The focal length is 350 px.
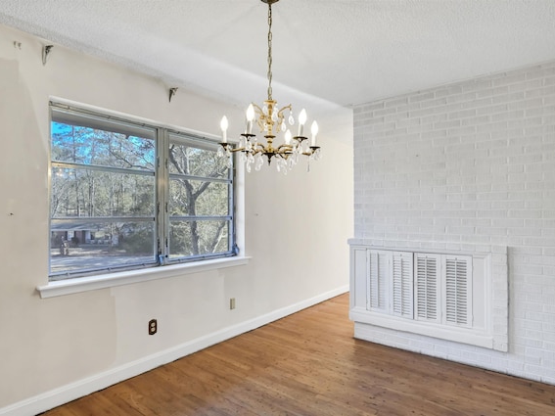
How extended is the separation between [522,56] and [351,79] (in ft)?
4.12

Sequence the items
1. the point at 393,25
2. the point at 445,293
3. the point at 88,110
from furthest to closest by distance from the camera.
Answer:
1. the point at 445,293
2. the point at 88,110
3. the point at 393,25

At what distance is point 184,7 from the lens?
6.40 feet

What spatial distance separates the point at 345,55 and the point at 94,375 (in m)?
3.02

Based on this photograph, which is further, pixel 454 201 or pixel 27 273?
pixel 454 201

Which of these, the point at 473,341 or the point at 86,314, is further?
the point at 473,341

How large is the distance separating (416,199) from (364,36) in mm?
1693

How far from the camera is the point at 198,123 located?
3.40 m

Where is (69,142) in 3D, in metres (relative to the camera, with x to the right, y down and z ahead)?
(-1.57, -0.49, 2.58)

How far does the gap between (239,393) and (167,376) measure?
2.18 feet

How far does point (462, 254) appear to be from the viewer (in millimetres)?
3079

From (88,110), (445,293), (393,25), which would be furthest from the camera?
(445,293)

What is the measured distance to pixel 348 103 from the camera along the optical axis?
372cm

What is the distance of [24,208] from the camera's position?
2.26 meters

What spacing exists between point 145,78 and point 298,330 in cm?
299

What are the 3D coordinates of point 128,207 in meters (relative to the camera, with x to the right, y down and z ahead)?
(-1.26, -0.01, 2.92)

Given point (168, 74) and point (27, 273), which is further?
point (168, 74)

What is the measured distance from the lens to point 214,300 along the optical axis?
3.50 m

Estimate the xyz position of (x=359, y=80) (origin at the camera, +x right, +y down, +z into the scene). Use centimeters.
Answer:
(73, -113, 308)

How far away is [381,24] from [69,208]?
2509 millimetres

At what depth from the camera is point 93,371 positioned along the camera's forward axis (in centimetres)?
256

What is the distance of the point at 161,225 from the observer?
3132 millimetres

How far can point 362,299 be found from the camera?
3.61m
